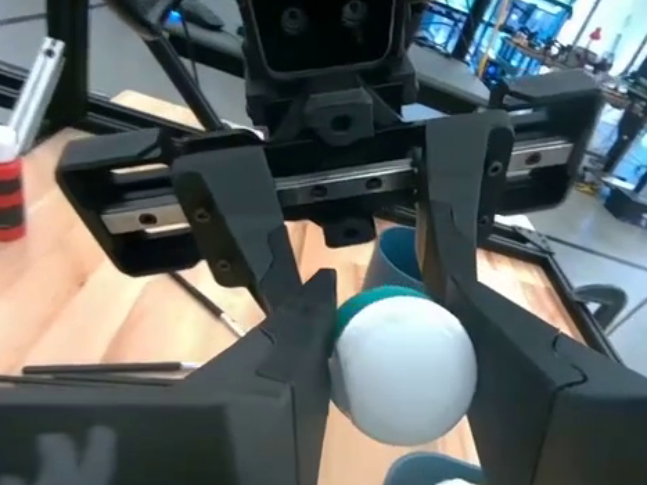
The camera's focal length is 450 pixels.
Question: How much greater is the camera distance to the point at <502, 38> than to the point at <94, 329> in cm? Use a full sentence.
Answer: The additional distance from the camera to the point at <502, 38>, beyond the point at <94, 329>, is 377.2 centimeters.

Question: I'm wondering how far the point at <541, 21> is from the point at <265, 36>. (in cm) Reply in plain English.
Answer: Straight-line distance, the point at <265, 36> to the point at <541, 21>: 486.6 centimeters.

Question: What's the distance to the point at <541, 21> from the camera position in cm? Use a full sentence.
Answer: The point at <541, 21> appears at a camera distance of 405.8 centimeters.

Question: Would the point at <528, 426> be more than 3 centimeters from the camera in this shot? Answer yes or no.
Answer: Yes

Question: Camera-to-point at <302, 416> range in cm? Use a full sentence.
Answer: From where the picture was taken, the point at <302, 416> is about 6.6 centimeters away.

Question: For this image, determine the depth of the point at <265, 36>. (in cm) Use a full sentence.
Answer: The camera sees the point at <265, 36> at a depth of 14.6 centimeters.

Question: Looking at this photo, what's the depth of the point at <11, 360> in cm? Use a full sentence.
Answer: The distance from the camera to the point at <11, 360> comes out to 33.4 centimeters.

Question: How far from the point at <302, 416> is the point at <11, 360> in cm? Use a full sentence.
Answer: The point at <302, 416> lies at a distance from the point at <11, 360> of about 35.0 centimeters.

